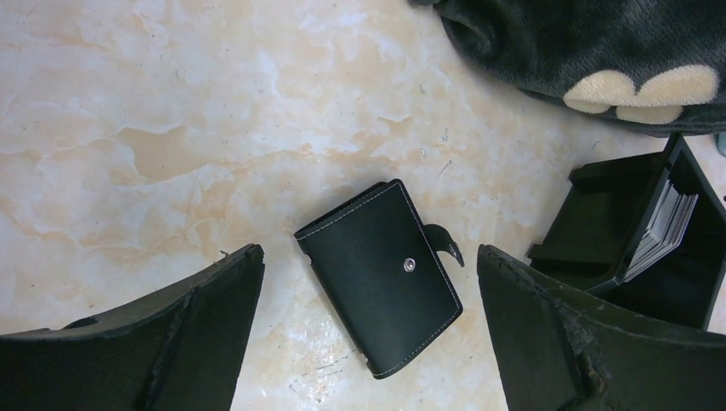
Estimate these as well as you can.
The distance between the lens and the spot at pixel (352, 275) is 21.8 cm.
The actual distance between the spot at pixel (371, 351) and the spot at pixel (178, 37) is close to 21.0 cm.
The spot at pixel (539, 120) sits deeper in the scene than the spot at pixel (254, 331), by 11.7 cm.
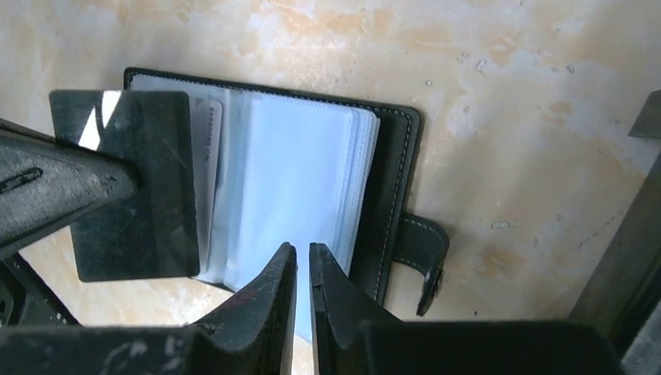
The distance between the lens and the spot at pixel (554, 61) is 14.1 cm.
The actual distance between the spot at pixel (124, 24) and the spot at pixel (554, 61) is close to 20.9 cm.
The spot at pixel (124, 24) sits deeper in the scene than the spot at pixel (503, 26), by 7.4 cm.
